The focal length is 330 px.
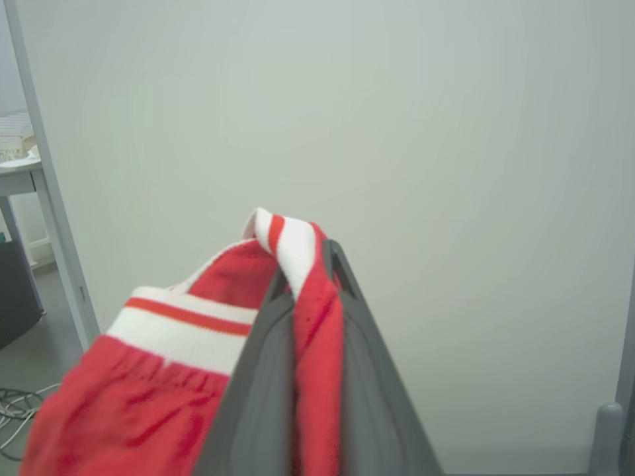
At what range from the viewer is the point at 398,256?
1.725 ft

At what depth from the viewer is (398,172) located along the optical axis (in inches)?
19.29

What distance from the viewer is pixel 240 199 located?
542 millimetres

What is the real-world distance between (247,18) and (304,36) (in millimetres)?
90

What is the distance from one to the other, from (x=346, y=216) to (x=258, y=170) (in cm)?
16.2

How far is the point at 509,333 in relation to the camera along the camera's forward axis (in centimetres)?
53.0

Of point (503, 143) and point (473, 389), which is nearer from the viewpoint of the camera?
point (503, 143)

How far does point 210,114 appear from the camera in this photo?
0.512 m

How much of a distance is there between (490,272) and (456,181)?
0.514 ft

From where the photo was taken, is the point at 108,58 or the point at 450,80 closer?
the point at 450,80

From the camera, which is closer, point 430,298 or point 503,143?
point 503,143

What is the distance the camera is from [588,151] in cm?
44.1

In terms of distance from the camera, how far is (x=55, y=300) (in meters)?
1.793

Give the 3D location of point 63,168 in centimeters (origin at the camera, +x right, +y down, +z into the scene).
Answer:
(-46.3, -12.7, 57.7)

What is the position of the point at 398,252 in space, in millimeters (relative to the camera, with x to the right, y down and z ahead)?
(132, 23, 523)

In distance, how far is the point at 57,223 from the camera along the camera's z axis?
627 mm

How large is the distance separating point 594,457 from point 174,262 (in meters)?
0.846
